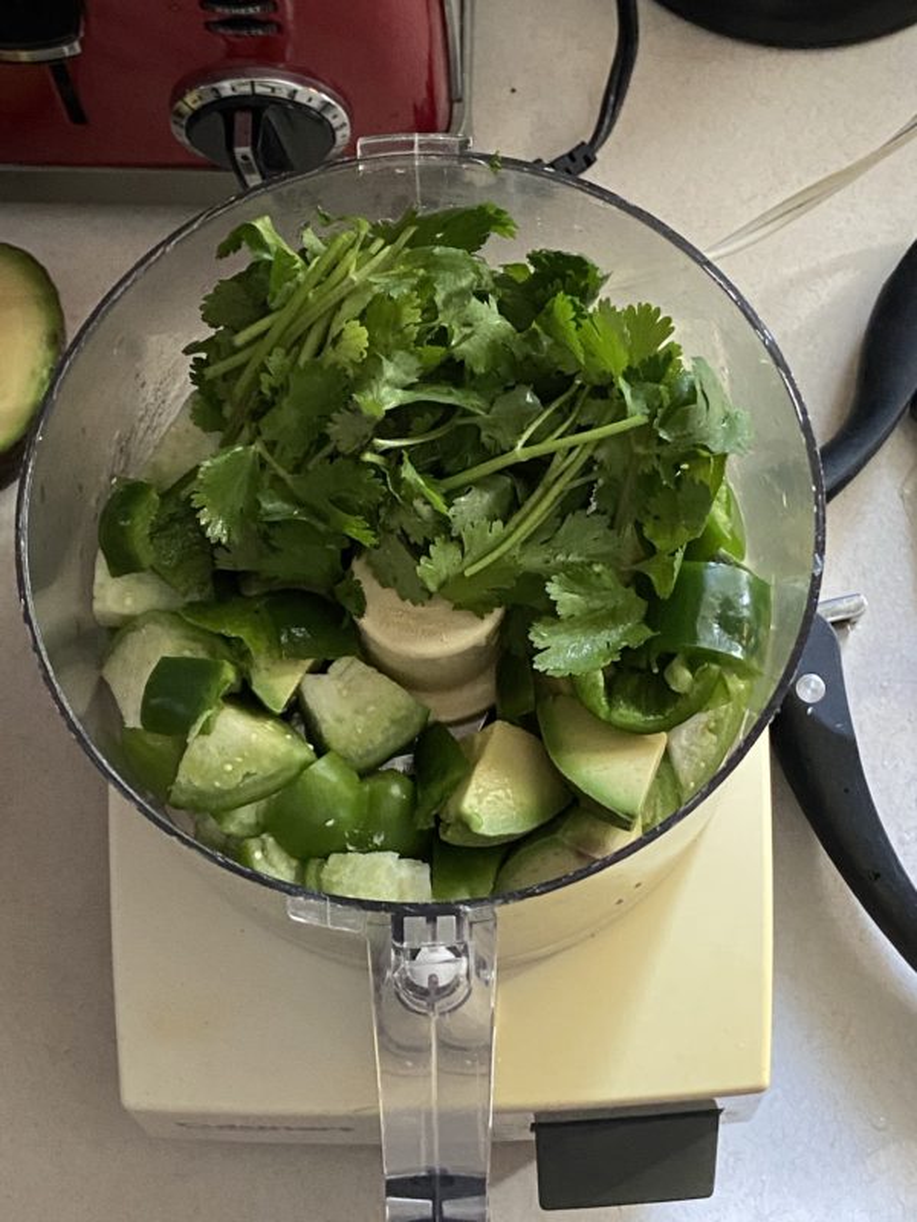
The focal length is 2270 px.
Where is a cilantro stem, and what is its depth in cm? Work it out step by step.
Position in the image: (540, 451)
Opposite edges: (440, 484), (647, 417)
Size in pixels = sqrt((647 - 440)^2 + (484 - 417)^2) = 218 px
True size ≈ 5.6 cm
Distance = focal length * true size / size in pixels = 2270 * 5.6 / 218 = 58.3 cm
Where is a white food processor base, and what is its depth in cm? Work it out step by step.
Position in the image: (554, 1011)
Opposite edges: (118, 1021), (769, 979)
Size in pixels = sqrt((769 - 118)^2 + (1021 - 979)^2) = 652 px
True size ≈ 18.7 cm
Distance = focal length * true size / size in pixels = 2270 * 18.7 / 652 = 65.1 cm
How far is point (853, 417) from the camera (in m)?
0.764
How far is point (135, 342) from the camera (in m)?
0.668
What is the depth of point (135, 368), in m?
0.677
